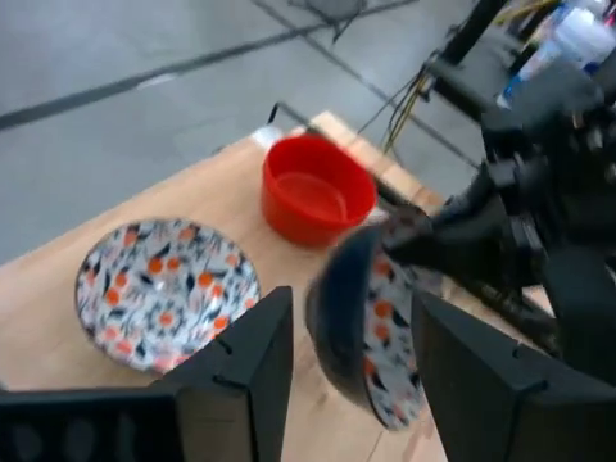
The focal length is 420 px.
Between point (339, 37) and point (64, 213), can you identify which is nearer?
point (64, 213)

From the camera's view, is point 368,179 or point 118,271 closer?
point 118,271

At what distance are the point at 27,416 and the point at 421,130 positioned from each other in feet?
9.53

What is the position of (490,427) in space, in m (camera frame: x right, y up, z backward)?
(0.030, -0.032, -0.066)

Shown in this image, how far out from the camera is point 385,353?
10.97 inches

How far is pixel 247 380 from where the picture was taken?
0.06 metres

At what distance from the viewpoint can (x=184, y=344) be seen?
0.30 meters

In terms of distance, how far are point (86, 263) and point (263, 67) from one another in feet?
8.22

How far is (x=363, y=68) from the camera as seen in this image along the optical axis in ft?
9.87

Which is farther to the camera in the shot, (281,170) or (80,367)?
(281,170)

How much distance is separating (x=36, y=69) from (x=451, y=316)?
228.4 cm

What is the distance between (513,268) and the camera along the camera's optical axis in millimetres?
222

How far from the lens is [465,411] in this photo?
2.95 inches

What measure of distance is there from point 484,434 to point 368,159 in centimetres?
78.1

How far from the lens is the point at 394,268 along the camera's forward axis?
287 millimetres

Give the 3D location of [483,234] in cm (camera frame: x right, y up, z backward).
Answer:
(10.0, -0.2, -23.3)

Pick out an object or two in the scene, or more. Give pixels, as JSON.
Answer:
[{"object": "held bowl", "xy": [363, 335]}]

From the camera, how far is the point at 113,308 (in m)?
0.29
